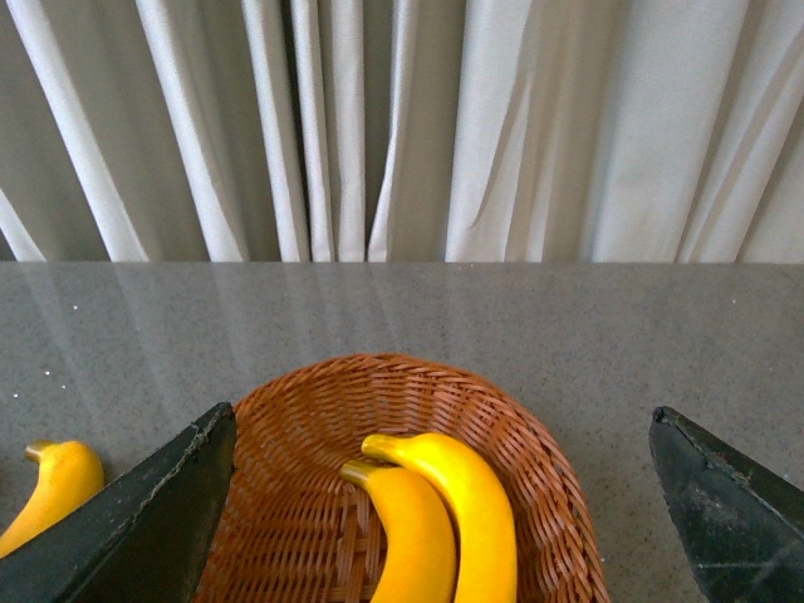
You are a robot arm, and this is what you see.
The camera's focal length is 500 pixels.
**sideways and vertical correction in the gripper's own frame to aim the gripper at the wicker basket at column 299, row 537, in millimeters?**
74 left and 216 down

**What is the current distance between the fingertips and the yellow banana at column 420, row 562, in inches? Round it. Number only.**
8

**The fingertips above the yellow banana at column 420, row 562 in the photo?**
yes

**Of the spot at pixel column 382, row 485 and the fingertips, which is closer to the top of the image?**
the fingertips

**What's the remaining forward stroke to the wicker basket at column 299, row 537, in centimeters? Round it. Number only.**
12

